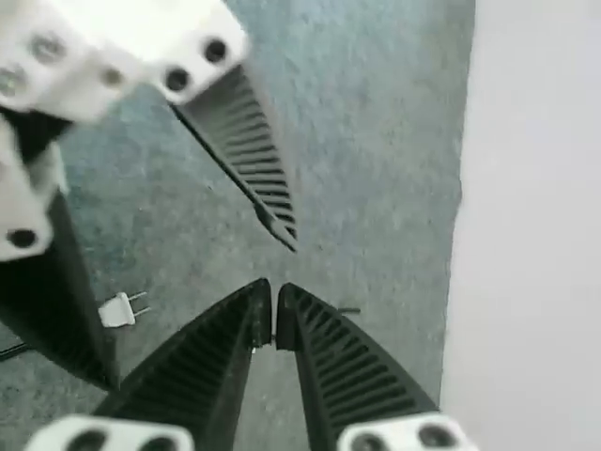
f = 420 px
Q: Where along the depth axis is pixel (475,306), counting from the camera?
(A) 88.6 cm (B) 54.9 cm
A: B
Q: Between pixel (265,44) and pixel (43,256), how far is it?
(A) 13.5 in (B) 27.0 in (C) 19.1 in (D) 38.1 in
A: A
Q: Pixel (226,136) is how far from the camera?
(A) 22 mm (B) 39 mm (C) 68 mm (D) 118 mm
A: D
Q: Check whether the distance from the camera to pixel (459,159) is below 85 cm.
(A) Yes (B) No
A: A
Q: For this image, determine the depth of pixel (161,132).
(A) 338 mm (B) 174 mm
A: A
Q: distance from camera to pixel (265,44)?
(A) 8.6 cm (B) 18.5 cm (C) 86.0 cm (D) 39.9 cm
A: D
